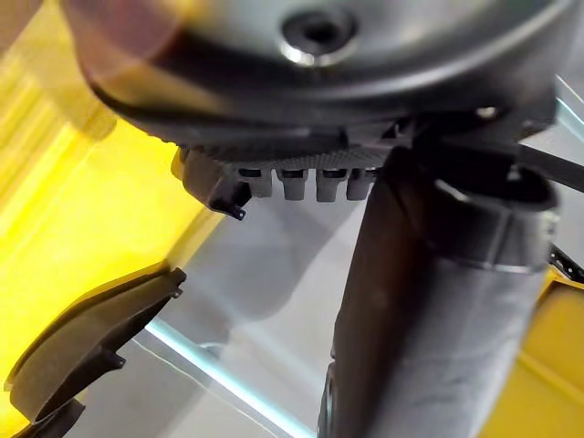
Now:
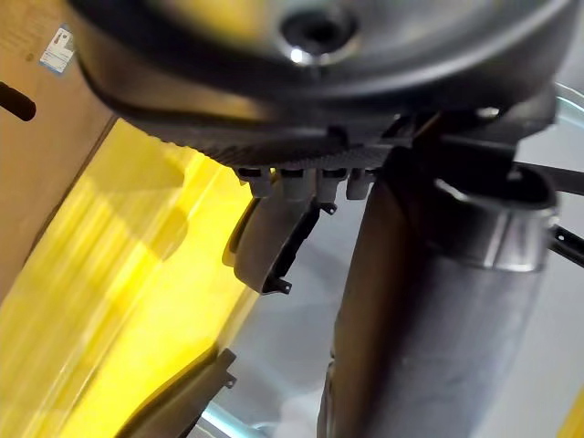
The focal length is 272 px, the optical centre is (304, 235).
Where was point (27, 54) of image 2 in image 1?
out of view
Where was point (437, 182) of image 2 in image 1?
on the gripper
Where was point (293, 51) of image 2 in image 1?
moved
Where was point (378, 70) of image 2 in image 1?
on the gripper
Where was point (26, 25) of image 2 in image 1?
out of view
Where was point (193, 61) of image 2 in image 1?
on the gripper
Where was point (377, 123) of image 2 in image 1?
on the gripper
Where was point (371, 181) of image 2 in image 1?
on the gripper
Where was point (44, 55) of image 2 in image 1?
out of view
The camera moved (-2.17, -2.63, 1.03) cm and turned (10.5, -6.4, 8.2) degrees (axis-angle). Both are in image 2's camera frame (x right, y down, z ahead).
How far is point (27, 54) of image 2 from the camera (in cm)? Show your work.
In image 1: out of view, so can't triangulate
Estimated depth ≈ 33.4 cm
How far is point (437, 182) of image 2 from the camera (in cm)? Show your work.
In image 1: it moves with the camera, so can't triangulate
Estimated depth ≈ 4.6 cm
